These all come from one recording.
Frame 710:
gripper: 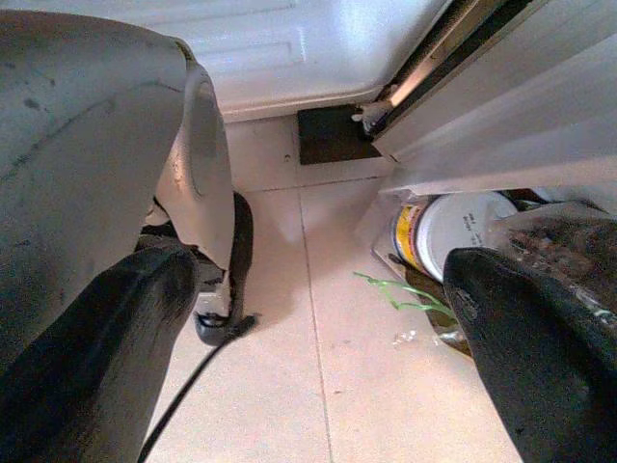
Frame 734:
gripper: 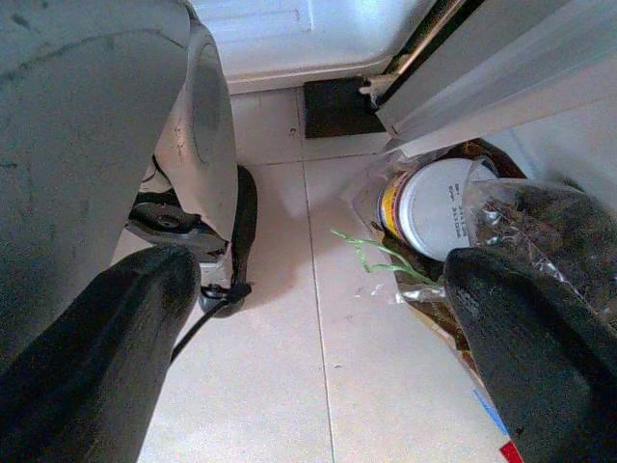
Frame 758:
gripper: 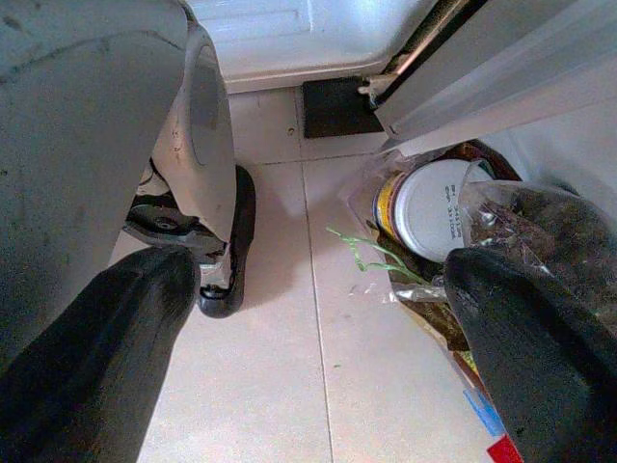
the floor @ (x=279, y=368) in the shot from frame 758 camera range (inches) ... 22.6
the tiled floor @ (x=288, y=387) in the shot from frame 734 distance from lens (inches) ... 22.6
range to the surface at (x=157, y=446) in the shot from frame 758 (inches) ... 23.1
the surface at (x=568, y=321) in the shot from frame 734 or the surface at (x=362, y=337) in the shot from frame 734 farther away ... surface at (x=362, y=337) in the shot from frame 734
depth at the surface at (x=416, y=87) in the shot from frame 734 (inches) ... 14.1
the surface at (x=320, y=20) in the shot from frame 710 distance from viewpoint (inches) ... 14.5
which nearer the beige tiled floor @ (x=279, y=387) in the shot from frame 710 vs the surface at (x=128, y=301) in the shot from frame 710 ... surface at (x=128, y=301) in the shot from frame 710
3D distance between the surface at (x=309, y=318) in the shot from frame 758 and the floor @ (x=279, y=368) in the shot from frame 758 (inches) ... 3.4
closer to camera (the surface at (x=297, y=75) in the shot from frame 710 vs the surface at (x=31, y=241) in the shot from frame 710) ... surface at (x=31, y=241) in the shot from frame 710
